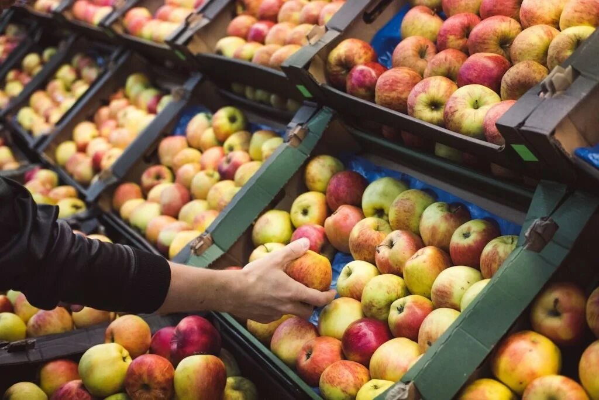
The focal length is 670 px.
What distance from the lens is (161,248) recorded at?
3545mm

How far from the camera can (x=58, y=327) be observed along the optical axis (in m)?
3.07

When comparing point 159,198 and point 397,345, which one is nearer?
point 397,345

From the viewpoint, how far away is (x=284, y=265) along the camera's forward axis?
2398mm

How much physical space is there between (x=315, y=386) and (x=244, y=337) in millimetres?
436

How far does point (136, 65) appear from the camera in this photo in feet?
17.4

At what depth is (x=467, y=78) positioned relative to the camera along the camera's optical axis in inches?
97.5

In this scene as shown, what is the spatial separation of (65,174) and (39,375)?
2.50 m

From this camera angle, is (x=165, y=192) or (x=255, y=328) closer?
(x=255, y=328)

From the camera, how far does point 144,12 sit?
16.9 feet

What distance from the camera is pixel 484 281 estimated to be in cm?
205

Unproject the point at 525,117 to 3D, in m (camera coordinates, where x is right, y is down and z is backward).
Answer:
(0.64, -0.24, -1.90)

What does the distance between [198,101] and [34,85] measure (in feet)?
8.88

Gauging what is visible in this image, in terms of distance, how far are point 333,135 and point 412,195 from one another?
2.12ft

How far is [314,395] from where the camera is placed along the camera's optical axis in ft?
7.19

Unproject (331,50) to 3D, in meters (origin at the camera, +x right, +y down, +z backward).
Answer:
(0.15, -0.68, -3.03)

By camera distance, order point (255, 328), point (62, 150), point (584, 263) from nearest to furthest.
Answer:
point (584, 263) < point (255, 328) < point (62, 150)

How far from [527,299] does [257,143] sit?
2.07 m

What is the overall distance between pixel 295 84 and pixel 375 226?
860 mm

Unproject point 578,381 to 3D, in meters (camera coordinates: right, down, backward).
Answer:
(0.76, 0.49, -1.81)

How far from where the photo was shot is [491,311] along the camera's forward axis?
186cm

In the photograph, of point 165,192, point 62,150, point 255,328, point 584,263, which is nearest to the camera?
point 584,263

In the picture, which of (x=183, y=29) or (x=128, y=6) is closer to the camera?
(x=183, y=29)
